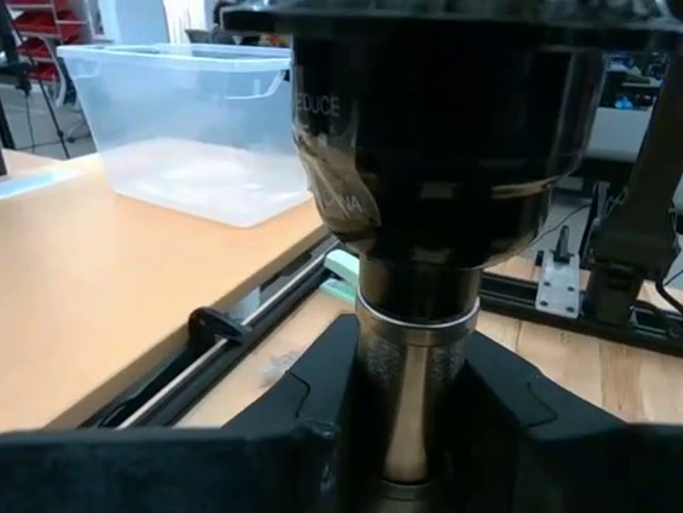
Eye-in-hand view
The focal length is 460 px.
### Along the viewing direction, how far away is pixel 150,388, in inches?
14.8

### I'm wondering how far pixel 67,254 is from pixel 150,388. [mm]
237

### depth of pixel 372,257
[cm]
7.2

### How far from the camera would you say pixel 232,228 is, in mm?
590

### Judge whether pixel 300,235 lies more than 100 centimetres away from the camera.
No

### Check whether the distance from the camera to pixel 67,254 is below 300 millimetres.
No

